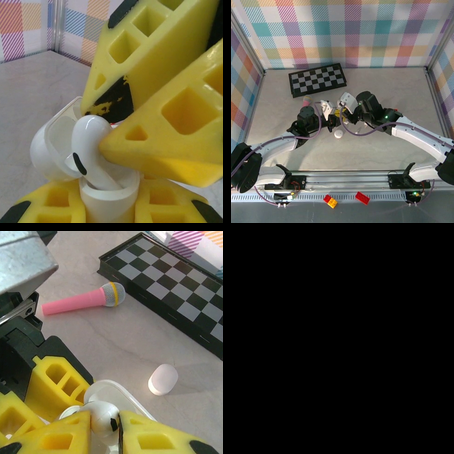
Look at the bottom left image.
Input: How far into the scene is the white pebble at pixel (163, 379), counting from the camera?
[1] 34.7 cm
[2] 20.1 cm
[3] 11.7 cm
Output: 1
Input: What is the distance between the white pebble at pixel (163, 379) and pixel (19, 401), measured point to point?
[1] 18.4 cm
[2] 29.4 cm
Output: 2
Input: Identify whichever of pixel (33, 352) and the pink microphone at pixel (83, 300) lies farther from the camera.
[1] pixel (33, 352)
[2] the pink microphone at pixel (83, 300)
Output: 2
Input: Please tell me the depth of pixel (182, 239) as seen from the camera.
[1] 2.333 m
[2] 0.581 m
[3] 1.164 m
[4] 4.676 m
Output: 2
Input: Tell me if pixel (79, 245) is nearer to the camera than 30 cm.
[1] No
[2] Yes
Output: 1
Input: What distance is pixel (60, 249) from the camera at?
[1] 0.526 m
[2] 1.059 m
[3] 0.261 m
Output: 1
